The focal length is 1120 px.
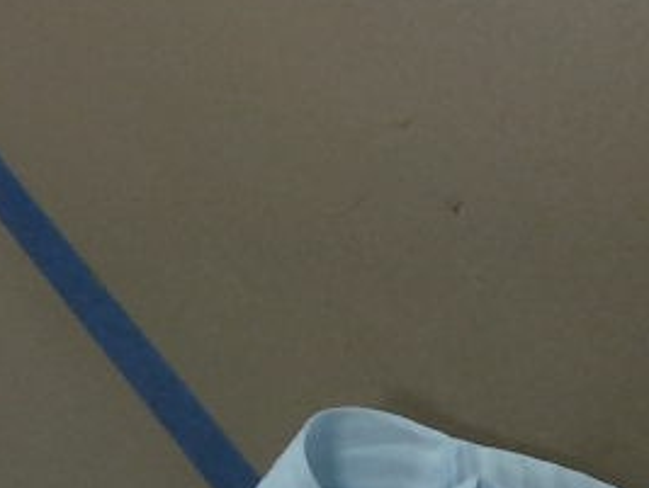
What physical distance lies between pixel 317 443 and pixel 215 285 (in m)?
0.04

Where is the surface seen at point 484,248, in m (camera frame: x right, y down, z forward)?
(0.031, 0.001, 0.218)

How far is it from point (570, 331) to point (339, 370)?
0.159 feet

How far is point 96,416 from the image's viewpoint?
25.7 centimetres

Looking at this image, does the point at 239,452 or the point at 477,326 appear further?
the point at 239,452

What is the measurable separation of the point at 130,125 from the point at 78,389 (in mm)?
62

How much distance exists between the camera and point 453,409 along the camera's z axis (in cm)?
21.6

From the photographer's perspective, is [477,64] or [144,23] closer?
[477,64]

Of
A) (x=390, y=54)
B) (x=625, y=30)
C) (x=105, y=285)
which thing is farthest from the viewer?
(x=105, y=285)

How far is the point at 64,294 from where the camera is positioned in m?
0.27

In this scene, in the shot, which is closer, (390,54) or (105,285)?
(390,54)

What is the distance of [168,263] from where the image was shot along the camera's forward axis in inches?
9.96

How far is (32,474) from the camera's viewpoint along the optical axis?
263 mm

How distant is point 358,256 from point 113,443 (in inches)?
2.84

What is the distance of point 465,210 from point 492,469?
5.1 centimetres

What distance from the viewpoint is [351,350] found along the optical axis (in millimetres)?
227

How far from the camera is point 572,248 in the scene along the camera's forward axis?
0.686 ft

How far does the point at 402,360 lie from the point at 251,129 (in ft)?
0.20

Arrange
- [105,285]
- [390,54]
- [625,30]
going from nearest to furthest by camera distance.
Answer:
[625,30]
[390,54]
[105,285]

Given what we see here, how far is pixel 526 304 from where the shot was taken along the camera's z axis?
212mm

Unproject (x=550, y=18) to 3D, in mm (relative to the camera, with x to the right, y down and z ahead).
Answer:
(44, -44, 217)

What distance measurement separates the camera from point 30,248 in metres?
0.27

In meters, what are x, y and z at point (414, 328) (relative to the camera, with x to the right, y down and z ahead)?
(0.018, 0.017, 0.222)
